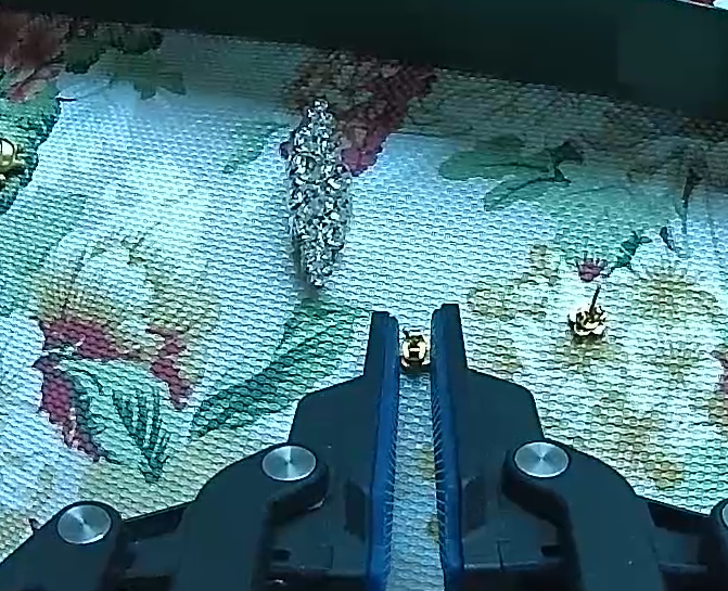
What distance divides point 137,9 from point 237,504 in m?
0.160

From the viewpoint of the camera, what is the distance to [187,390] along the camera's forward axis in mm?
137

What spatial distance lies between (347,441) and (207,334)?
0.061 meters

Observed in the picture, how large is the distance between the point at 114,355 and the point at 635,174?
125mm

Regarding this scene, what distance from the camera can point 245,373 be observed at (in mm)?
137

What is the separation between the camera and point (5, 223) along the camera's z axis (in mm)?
164

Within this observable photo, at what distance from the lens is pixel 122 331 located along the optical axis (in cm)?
14.5

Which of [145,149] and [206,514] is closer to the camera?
[206,514]

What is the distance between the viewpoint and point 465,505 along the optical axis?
0.078 m

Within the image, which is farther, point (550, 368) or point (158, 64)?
point (158, 64)

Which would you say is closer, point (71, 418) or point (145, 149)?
point (71, 418)

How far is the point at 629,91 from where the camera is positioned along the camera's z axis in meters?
0.145

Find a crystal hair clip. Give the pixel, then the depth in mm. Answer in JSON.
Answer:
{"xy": [319, 207], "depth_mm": 142}

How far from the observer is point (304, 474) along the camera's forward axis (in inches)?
3.20

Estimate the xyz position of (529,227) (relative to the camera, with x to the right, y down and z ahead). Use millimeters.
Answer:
(36, -14, 140)

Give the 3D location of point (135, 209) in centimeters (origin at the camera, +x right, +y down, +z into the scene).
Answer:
(-5.7, -2.0, 15.8)

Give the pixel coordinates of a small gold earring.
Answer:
[414,350]

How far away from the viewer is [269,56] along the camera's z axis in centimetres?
17.3

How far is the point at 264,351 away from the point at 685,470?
0.287ft

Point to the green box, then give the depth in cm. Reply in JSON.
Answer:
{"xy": [518, 17], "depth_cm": 13.4}
